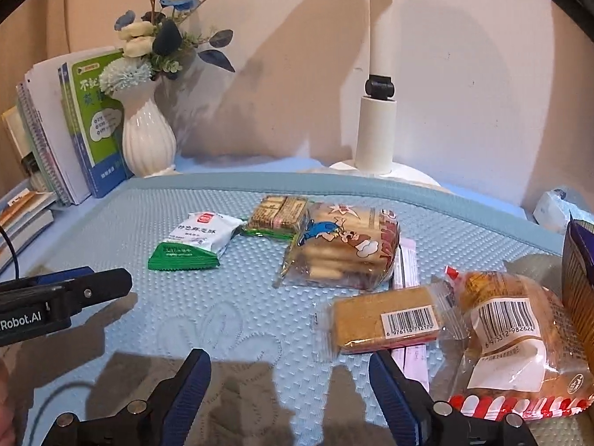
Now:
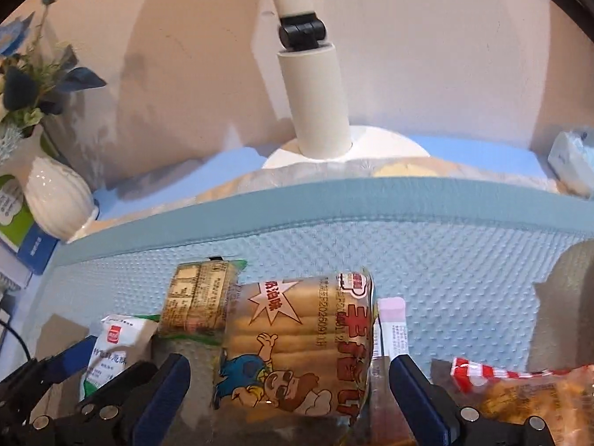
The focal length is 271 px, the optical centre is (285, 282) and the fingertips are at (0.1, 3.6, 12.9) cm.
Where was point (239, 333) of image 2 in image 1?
[320, 216]
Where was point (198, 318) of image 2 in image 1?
[283, 219]
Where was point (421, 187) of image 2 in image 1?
[432, 193]
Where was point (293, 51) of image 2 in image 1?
[371, 98]
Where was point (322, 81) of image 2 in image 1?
[384, 122]
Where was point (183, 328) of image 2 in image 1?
[270, 223]
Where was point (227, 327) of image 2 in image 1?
[311, 215]
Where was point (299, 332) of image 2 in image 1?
[358, 221]
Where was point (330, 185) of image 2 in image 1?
[376, 180]
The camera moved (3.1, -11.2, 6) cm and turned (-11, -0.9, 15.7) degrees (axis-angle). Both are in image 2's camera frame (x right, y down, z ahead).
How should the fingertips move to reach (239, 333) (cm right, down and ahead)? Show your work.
In image 1: (320, 216)
Lens distortion: small
With the camera's turn undone = (320, 216) rotated by (11, 0.9, -15.7) degrees = (299, 150)
Shift in y = 150 − 333 = -183 px
Pixels from centre = 150 − 282 = -132 px
Depth = (focal length × move down − pixels from centre × move ahead) ÷ shift = (271 × (-11.2) − (-132) × 6) ÷ (-183) = (-3035.2 − (-792)) ÷ (-183) = -2243.2 ÷ (-183) = 12.3 cm
Right of the camera = (x − centre x) × depth ÷ focal length = (239 − 285) × 12.3 ÷ 271 = -2.1 cm
Down from the camera = (y − centre y) × depth ÷ focal length = (333 − 282) × 12.3 ÷ 271 = 2.3 cm
From the fingertips = (right, down, depth) − fingertips = (-2.1, 2.3, 12.3) − (0.1, 3.6, 12.9) = (-2.2, -1.3, -0.6) cm
Between the fingers? maybe
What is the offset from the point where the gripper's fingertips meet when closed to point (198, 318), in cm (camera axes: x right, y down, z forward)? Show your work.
In image 1: (283, 219)
Lens distortion: small
With the camera's turn undone = (283, 219) rotated by (11, 0.9, -15.7) degrees = (262, 164)
Shift in y = 164 − 318 = -154 px
Pixels from centre = 164 − 282 = -118 px
Depth = (focal length × move down − pixels from centre × move ahead) ÷ shift = (271 × (-11.2) − (-118) × 6) ÷ (-154) = (-3035.2 − (-708)) ÷ (-154) = -2327.2 ÷ (-154) = 15.1 cm
Right of the camera ≈ -5.1 cm
Down from the camera ≈ 2.1 cm
From the fingertips = (right, down, depth) − fingertips = (-5.1, 2.1, 15.1) − (0.1, 3.6, 12.9) = (-5.2, -1.5, 2.2) cm
Between the fingers? no
